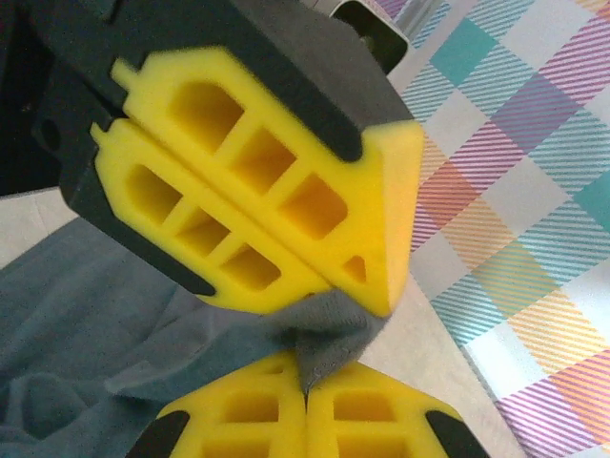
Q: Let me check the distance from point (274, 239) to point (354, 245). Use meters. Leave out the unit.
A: 0.014
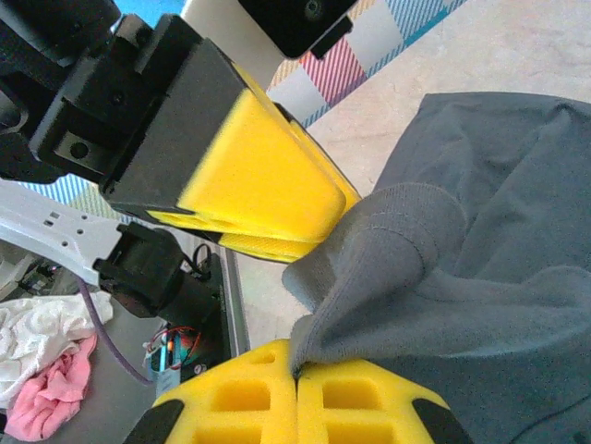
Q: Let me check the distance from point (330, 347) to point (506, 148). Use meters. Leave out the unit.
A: 0.339
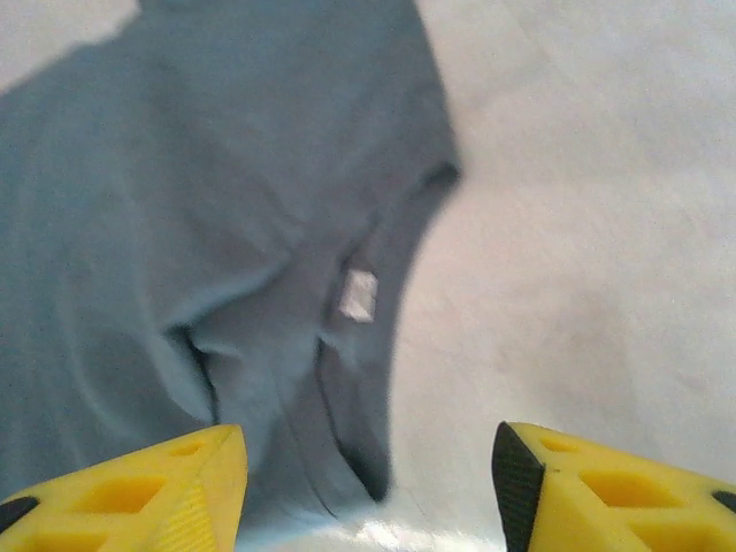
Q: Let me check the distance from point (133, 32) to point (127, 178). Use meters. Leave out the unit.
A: 0.134
